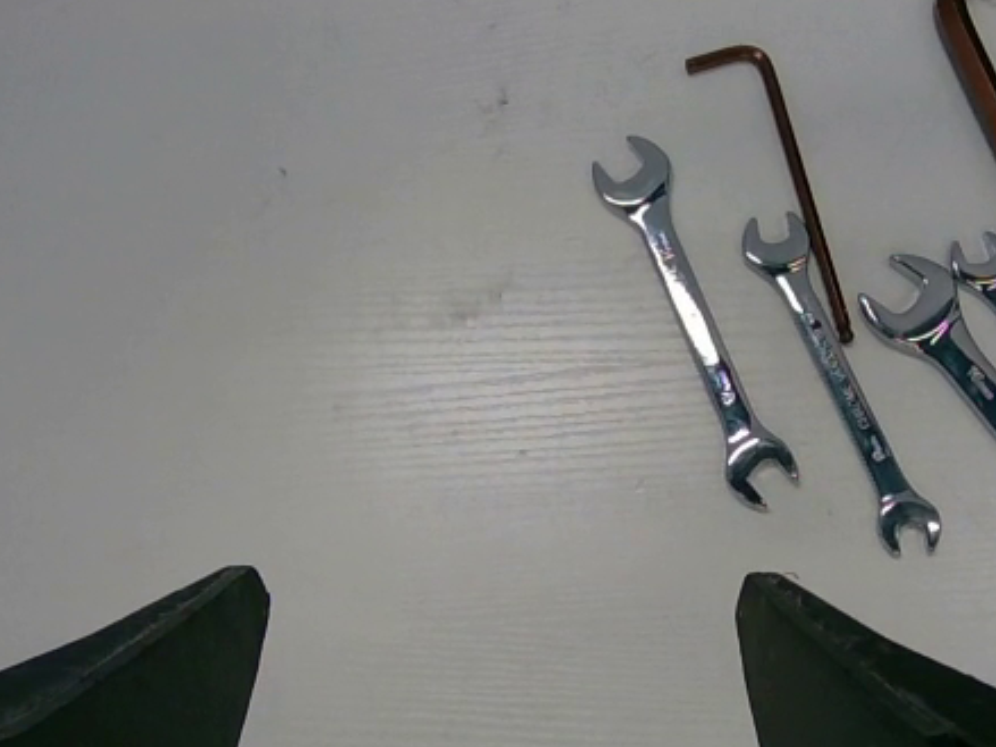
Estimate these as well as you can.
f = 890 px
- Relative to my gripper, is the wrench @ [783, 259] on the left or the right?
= right
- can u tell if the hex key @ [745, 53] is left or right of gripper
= right
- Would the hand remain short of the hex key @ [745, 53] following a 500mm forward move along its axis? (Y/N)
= N
